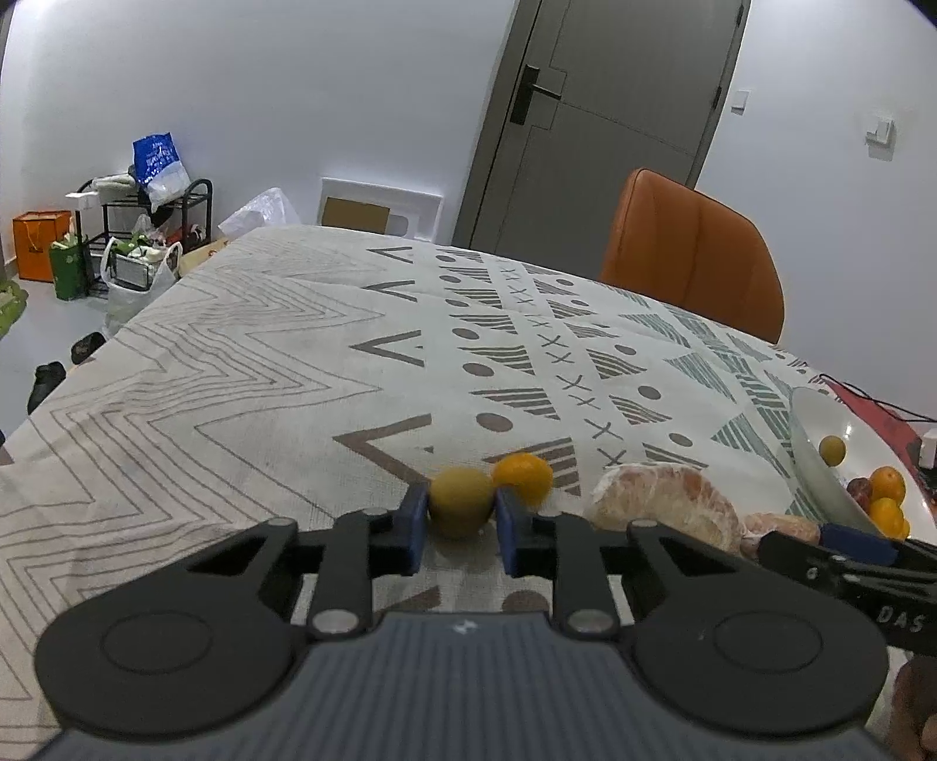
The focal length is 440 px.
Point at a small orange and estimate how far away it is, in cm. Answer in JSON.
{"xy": [522, 471], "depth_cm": 17.1}
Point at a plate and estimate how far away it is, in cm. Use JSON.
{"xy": [818, 415], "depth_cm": 29.7}
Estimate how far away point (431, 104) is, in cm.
128.4
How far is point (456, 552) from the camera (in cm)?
15.4
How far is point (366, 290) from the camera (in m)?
0.31
